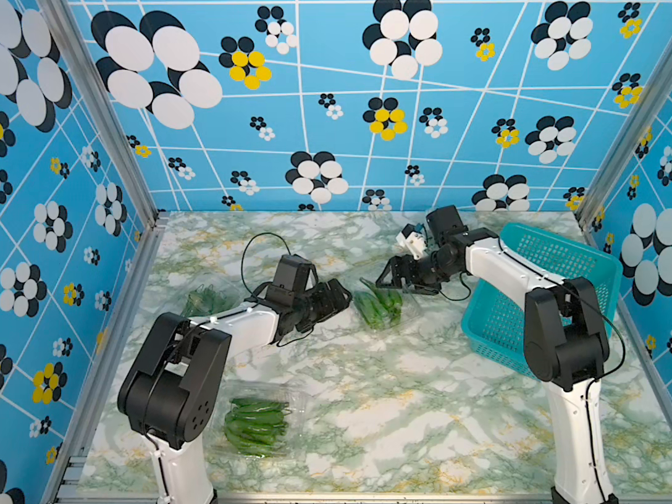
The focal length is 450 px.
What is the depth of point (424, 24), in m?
0.886
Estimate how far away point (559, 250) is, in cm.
104.3
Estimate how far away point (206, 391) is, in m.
0.515
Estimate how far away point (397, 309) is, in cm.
100.8
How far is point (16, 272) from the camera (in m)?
0.769
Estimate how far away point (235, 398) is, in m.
0.884
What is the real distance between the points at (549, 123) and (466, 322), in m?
0.522
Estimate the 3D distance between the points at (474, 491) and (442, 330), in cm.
32.2
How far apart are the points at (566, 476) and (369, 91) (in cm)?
80.3
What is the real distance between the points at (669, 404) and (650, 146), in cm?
55.9
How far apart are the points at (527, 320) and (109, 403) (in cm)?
80.1
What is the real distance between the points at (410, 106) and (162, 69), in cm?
53.8
